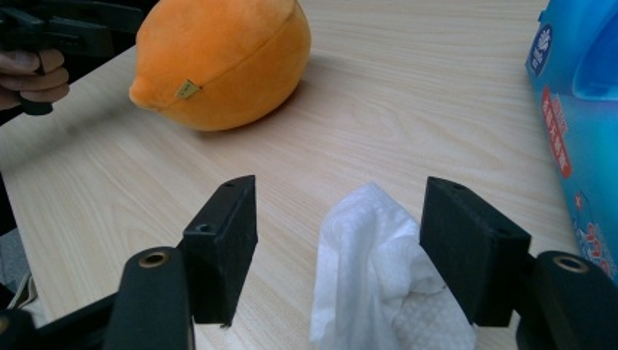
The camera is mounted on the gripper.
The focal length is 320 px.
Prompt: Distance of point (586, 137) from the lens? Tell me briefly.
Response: Depth: 126 mm.

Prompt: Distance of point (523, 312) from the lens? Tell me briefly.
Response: Depth: 66 mm.

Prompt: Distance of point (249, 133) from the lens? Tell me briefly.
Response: Depth: 268 mm.

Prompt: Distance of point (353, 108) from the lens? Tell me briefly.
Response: Depth: 251 mm.

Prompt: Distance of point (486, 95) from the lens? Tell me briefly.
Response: Depth: 219 mm.

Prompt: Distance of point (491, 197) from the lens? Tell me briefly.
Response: Depth: 167 mm.

